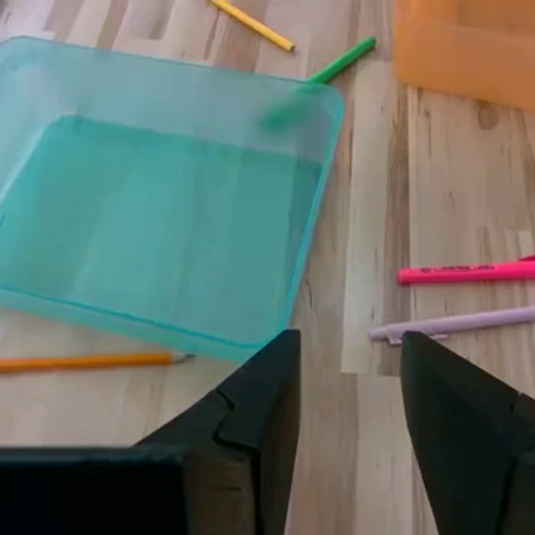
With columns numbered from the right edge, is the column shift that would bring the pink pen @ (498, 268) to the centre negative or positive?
Positive.
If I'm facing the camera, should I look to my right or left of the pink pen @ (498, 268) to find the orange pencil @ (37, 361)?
Right.
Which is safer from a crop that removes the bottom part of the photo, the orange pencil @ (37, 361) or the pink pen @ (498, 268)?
The pink pen.
